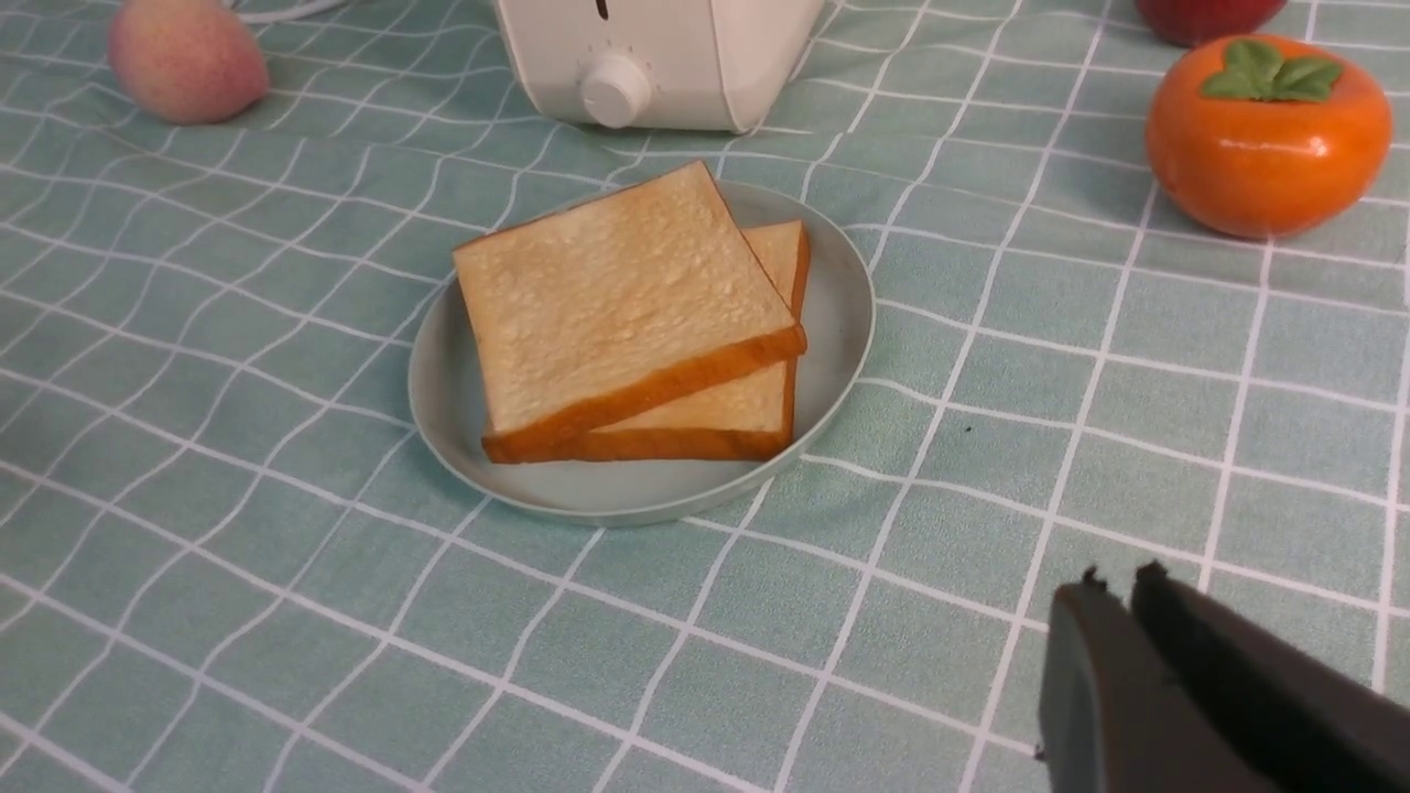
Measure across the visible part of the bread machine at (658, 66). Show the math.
True size ≈ 13.8 cm
Edges: (512, 66), (793, 66)
Size in pixels = 793 - 512 = 281 px
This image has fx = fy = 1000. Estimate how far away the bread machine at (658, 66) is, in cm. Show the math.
Distance = focal length · true size / size in pixels = 1000 · 13.8 / 281 = 49.1 cm
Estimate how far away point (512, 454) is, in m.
0.372
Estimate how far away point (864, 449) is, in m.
0.360
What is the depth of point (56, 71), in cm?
68.1
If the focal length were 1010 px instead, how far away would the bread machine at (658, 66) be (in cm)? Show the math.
Distance = focal length · true size / size in pixels = 1010 · 13.8 / 281 = 49.6 cm
